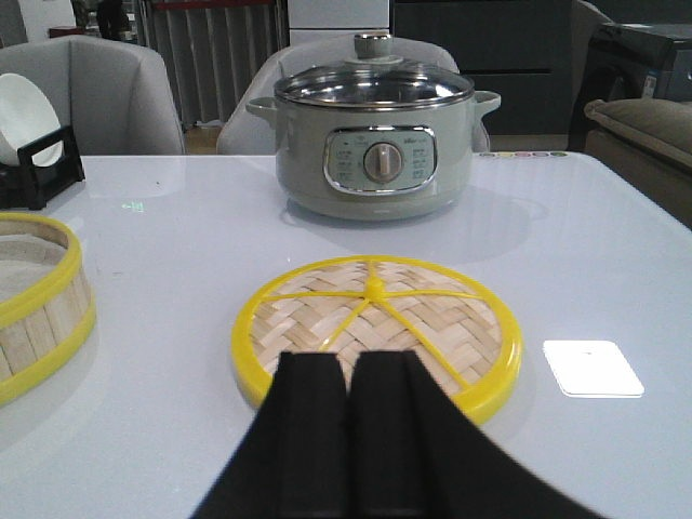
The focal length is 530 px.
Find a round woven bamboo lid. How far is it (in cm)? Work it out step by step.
Position in the image: (344, 307)
Endpoints: (235, 323), (520, 346)
Span in the image = √((520 − 235)² + (346 − 323)²) = 286 px
Physical span ≈ 21.4 cm
Distance = focal length × physical span ÷ span in the image = 530 × 21.4 ÷ 286 = 39.7 cm
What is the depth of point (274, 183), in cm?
75.9
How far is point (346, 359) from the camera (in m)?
0.356
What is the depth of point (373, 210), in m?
0.589
